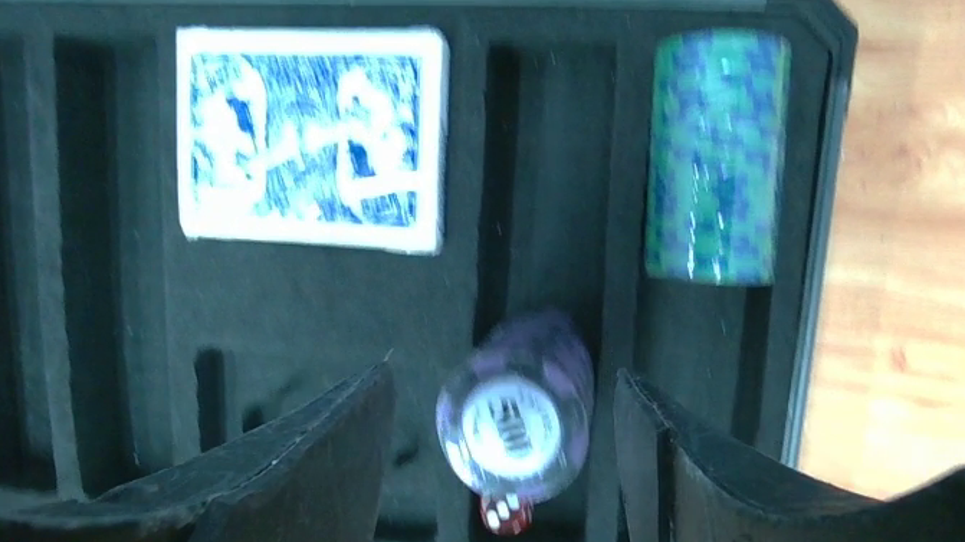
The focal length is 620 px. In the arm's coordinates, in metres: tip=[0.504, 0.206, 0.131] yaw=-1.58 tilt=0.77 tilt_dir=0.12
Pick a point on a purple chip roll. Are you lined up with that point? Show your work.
Purple chip roll: pixel (517, 397)
Spot straight below the gripper: (509, 368)
Offset right in the image: about 0.002 m
Offset up in the image: about -0.007 m
Image right, in the arm's axes = (cos(yaw), sin(yaw)) = (cos(-1.58), sin(-1.58)) = (-0.009, -1.000)
Image up, in the arm's axes = (-sin(yaw), cos(yaw)) = (1.000, -0.009)
Move = offset right * image right + offset up * image up = 0.002 * (-0.009, -1.000) + (-0.007) * (1.000, -0.009) = (-0.007, -0.002) m
Goal = tip + move = (0.504, 0.206) + (-0.007, -0.002) = (0.497, 0.204) m
Distance to move = sqrt((-0.007)^2 + (-0.002)^2) = 0.007 m
Lined up (within 0.02 m)? 0.007 < 0.02, so yes
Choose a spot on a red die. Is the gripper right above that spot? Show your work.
Red die: pixel (512, 522)
Spot straight below the gripper: (509, 368)
Offset right in the image: about -0.008 m
Offset up in the image: about -0.068 m
Image right, in the arm's axes = (cos(yaw), sin(yaw)) = (cos(-1.58), sin(-1.58)) = (-0.009, -1.000)
Image up, in the arm's axes = (-sin(yaw), cos(yaw)) = (1.000, -0.009)
Move = offset right * image right + offset up * image up = -0.008 * (-0.009, -1.000) + (-0.068) * (1.000, -0.009) = (-0.068, 0.009) m
Goal = tip + move = (0.504, 0.206) + (-0.068, 0.009) = (0.436, 0.215) m
Distance to move = sqrt((-0.068)^2 + 0.009^2) = 0.069 m
Lined up (within 0.02 m)? 0.069 >= 0.02, so no
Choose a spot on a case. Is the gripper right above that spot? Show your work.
Case: pixel (127, 340)
Spot straight below the gripper: (509, 368)
Offset right in the image: about -0.169 m
Offset up in the image: about -0.006 m (measured parallel to the ground, though from here the point appears above the landing spot)
Image right, in the arm's axes = (cos(yaw), sin(yaw)) = (cos(-1.58), sin(-1.58)) = (-0.009, -1.000)
Image up, in the arm's axes = (-sin(yaw), cos(yaw)) = (1.000, -0.009)
Move = offset right * image right + offset up * image up = -0.169 * (-0.009, -1.000) + (-0.006) * (1.000, -0.009) = (-0.004, 0.169) m
Goal = tip + move = (0.504, 0.206) + (-0.004, 0.169) = (0.500, 0.375) m
Distance to move = sqrt((-0.004)^2 + 0.169^2) = 0.169 m
Lined up (within 0.02 m)? 0.169 >= 0.02, so no
